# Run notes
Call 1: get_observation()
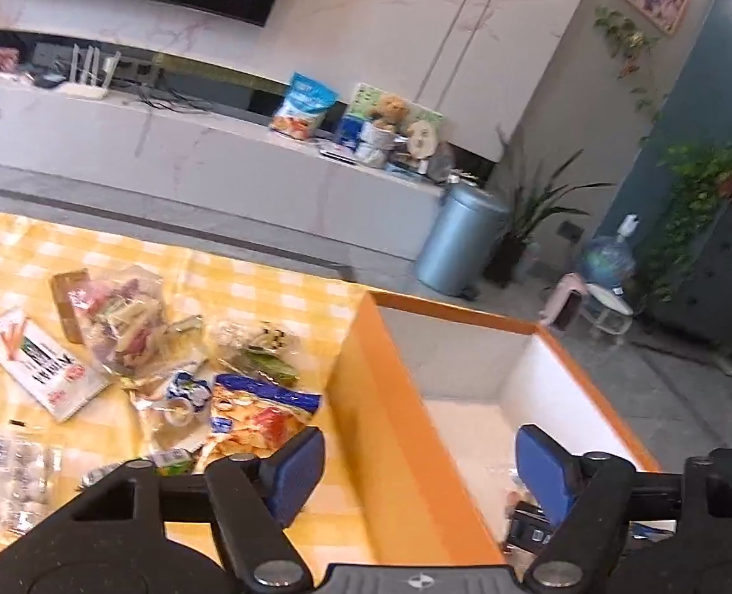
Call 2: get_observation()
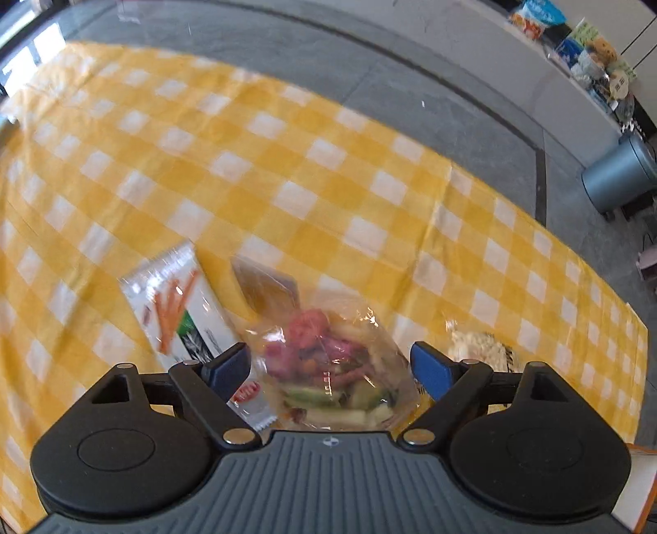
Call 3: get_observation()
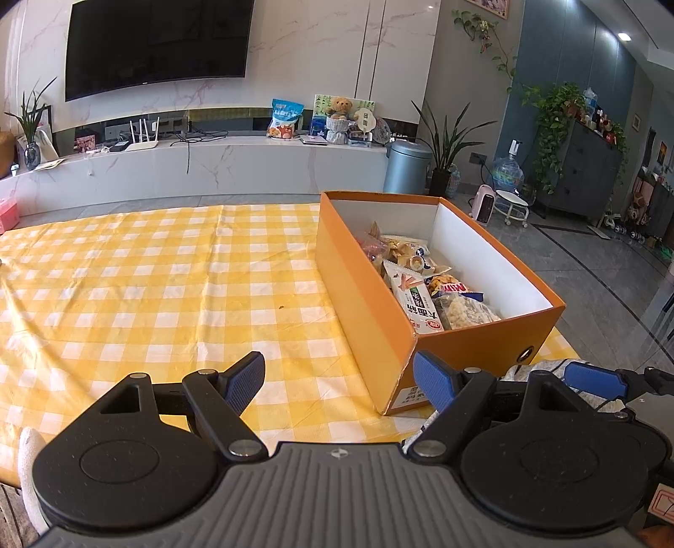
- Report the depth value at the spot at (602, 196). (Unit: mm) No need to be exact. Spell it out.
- two thousand three hundred forty-two millimetres
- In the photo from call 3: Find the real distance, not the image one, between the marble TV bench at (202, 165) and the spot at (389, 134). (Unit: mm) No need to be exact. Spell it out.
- one thousand one hundred sixty-four millimetres
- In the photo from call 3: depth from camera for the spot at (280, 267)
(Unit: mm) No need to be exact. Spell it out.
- four hundred sixty-three millimetres
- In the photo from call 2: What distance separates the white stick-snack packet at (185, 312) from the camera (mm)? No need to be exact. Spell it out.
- one hundred sixty-seven millimetres
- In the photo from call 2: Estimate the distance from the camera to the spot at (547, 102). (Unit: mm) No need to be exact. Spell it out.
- nine hundred thirty-nine millimetres
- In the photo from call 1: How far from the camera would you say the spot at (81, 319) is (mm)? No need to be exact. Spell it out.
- three hundred twenty-four millimetres
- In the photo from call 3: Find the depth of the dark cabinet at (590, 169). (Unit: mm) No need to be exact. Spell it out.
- two thousand one hundred eleven millimetres
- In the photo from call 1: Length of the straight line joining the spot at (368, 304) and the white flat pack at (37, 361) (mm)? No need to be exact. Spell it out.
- two hundred eighty-six millimetres
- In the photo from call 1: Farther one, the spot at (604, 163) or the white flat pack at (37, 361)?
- the spot at (604, 163)
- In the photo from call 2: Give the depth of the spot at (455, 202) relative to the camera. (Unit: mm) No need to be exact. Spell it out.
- two hundred fifty-nine millimetres
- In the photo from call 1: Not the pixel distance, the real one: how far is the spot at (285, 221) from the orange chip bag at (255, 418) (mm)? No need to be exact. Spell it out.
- one thousand five hundred millimetres
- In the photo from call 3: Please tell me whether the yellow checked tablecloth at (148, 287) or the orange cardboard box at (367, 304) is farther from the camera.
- the yellow checked tablecloth
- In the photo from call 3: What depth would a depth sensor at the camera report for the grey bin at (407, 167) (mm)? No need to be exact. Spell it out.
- one thousand six hundred twenty-six millimetres
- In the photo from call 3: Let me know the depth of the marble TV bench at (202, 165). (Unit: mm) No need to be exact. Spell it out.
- one thousand five hundred eighteen millimetres
